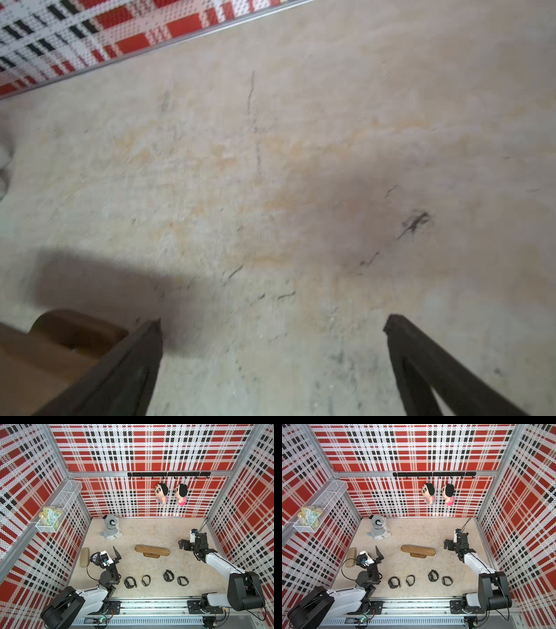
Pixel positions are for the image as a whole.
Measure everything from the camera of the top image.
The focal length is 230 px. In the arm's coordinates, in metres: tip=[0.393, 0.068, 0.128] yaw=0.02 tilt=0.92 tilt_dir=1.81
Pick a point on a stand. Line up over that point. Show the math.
Stand: pixel (7, 346)
Going straight down, the gripper lands at: (310, 329)
Gap right in the image ≈ -0.205 m
Gap up in the image ≈ -0.011 m
Image right, in the arm's axes = (cos(yaw), sin(yaw)) = (cos(0.02), sin(0.02)) = (1.000, 0.020)
Image up, in the arm's axes = (-sin(yaw), cos(yaw)) = (-0.020, 1.000)
Move = gap right · image right + gap up · image up = -0.205 · (1.000, 0.020) + (-0.011) · (-0.020, 1.000) = (-0.205, -0.015) m
Target = tip + move = (0.393, 0.068) + (-0.205, -0.015) = (0.188, 0.053) m
Length of the move = √((-0.205)² + (-0.015)²) = 0.206 m
Lined up already (within 0.02 m)? 0.206 ≥ 0.02, so no
